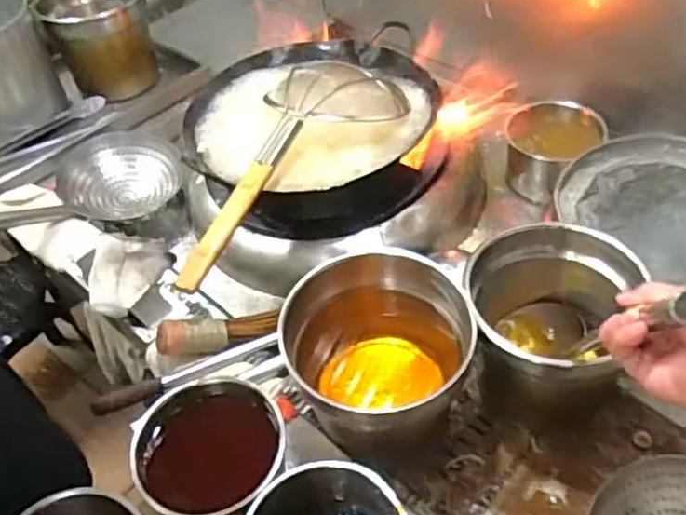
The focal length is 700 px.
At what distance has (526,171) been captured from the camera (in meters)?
1.192

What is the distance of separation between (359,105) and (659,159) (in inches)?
18.03

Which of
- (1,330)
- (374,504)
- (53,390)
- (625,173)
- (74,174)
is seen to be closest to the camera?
(374,504)

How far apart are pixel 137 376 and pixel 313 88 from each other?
0.523 m

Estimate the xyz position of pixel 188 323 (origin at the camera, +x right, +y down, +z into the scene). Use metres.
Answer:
(-0.210, 0.089, 0.954)

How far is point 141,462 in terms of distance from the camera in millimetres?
799

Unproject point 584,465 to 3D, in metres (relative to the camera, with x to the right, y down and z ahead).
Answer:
(0.300, 0.258, 0.877)

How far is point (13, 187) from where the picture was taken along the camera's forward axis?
4.077 ft

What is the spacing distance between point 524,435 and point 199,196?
644mm

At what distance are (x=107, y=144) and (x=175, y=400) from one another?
639 millimetres

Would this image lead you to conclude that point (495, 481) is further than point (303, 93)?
No

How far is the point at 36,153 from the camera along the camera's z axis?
133.5 centimetres

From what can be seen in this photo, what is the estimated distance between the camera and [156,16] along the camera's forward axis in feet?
5.492

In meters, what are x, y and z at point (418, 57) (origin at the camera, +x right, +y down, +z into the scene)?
(0.132, -0.350, 1.212)

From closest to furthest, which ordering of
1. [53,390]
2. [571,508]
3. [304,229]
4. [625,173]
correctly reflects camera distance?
[571,508] → [625,173] → [304,229] → [53,390]

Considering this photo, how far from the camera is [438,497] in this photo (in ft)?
2.871

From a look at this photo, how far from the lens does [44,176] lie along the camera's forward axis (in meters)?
1.253

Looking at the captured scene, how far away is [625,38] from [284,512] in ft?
3.128

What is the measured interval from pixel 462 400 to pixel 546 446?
124 millimetres

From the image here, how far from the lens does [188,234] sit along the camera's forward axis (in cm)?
121.0

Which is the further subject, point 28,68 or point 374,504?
point 28,68

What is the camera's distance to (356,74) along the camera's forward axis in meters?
1.128

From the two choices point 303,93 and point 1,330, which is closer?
point 303,93
